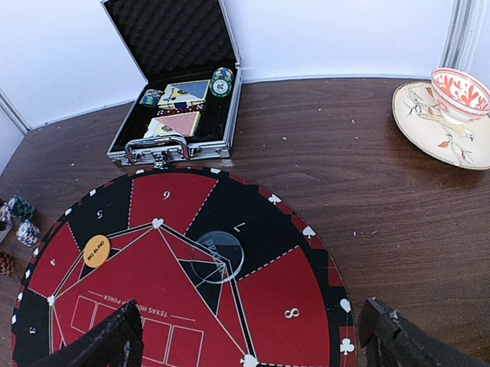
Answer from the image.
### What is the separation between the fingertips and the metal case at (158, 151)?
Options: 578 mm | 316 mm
316 mm

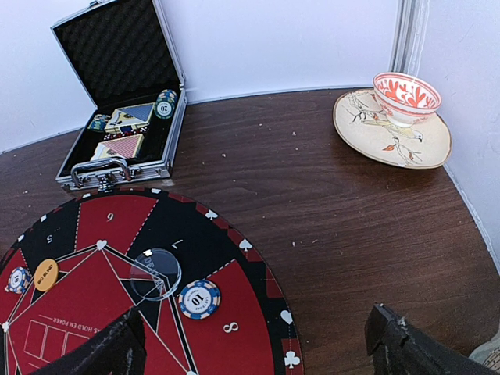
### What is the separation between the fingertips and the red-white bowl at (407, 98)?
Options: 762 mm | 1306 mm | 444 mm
444 mm

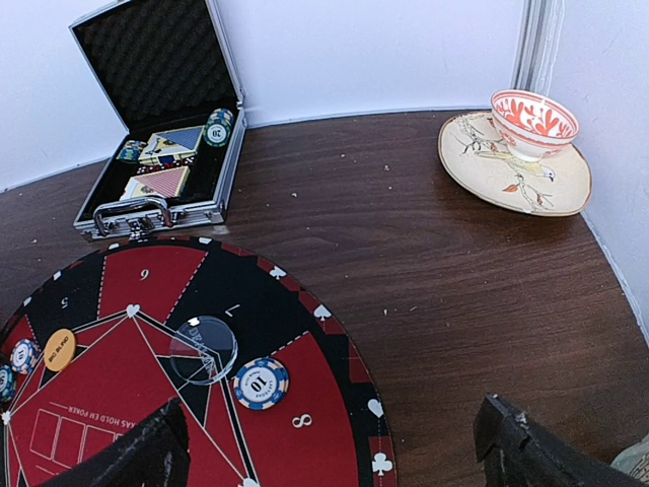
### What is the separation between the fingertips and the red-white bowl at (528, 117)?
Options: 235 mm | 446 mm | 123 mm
446 mm

